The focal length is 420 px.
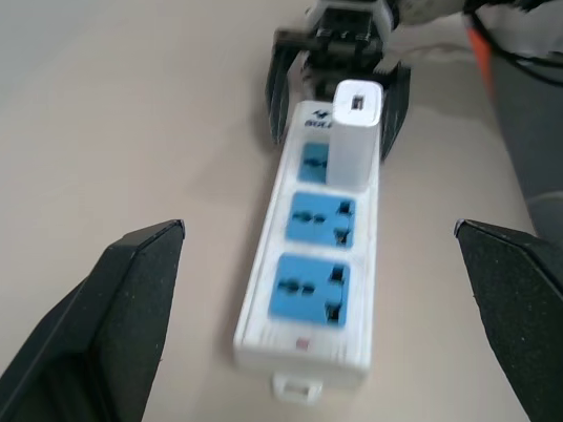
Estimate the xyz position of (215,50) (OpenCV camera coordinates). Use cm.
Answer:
(-5.8, -14.1, 35.9)

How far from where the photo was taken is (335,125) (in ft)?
0.646

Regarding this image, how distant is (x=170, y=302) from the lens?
0.305 ft

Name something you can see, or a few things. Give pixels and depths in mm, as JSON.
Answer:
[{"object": "charger", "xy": [354, 143], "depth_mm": 201}, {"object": "strip", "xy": [311, 295], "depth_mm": 185}]

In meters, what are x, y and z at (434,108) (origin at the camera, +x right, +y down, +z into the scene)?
(0.119, -0.080, 0.319)

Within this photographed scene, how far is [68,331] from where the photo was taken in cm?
6.1

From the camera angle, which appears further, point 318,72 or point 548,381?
point 318,72

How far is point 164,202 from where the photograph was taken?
255 mm

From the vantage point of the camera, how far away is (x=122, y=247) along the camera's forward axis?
0.077 metres

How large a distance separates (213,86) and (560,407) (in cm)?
30.9

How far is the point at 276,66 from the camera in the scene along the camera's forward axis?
28.6 cm

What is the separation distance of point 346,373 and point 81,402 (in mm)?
133

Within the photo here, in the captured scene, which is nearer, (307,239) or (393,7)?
(307,239)

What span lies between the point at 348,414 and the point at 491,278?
122 mm

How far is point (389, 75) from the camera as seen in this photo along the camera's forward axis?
0.283 m

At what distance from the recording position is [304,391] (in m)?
0.188

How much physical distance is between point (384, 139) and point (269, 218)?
10.1 cm

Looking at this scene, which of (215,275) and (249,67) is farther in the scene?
(249,67)
